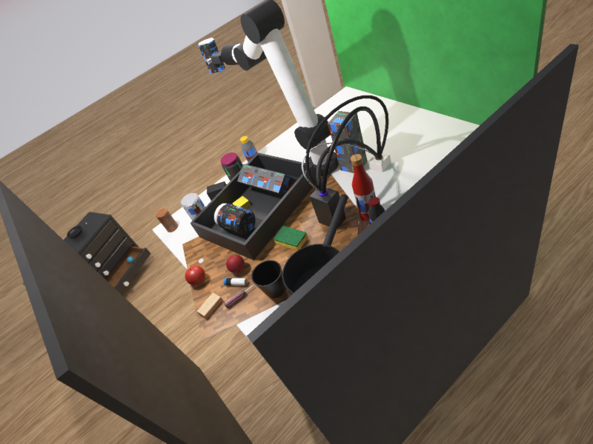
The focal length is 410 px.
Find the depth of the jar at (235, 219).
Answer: Estimated at 130 centimetres.
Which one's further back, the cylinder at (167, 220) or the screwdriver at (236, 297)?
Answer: The cylinder.
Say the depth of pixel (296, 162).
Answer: It's roughly 143 centimetres from the lens.
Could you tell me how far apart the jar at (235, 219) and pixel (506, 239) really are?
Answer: It comes to 87 centimetres.
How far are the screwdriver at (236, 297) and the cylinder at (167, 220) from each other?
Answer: Around 45 centimetres.
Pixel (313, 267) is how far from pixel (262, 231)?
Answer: It comes to 21 centimetres.
